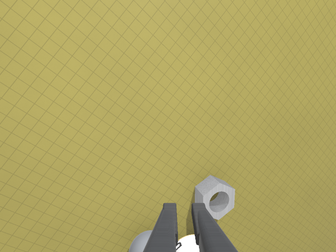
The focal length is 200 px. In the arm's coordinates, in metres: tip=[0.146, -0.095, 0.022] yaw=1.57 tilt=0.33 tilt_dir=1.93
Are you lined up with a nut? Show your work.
Nut: pixel (221, 199)
Where the gripper would land: (155, 163)
Offset right in the picture ≈ 0.075 m
Offset up in the picture ≈ -0.050 m
Picture right, in the arm's axes = (cos(yaw), sin(yaw)) = (cos(1.57), sin(1.57)) = (0.001, 1.000)
Picture up, in the arm's axes = (-sin(yaw), cos(yaw)) = (-1.000, 0.001)
Move = offset right × picture right + offset up × picture up = 0.075 × (0.001, 1.000) + (-0.050) × (-1.000, 0.001) = (0.050, 0.075) m
New position = tip + move = (0.146, -0.095) + (0.050, 0.075) = (0.196, -0.020) m
Length of the move = √(0.050² + 0.075²) = 0.090 m
Lined up (within 0.02 m)? 0.090 ≥ 0.02, so no
